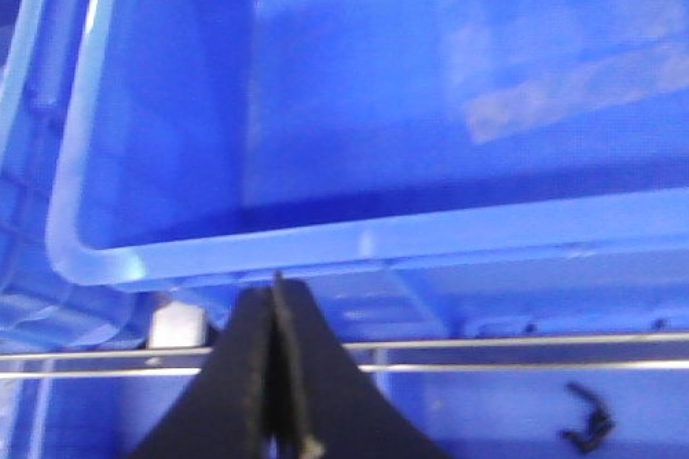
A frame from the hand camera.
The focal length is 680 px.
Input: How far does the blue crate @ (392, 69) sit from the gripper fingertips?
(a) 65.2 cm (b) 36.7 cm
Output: b
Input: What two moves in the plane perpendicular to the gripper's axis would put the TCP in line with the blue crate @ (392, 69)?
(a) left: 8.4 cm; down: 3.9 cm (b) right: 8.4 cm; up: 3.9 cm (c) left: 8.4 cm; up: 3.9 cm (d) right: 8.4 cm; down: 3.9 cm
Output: d
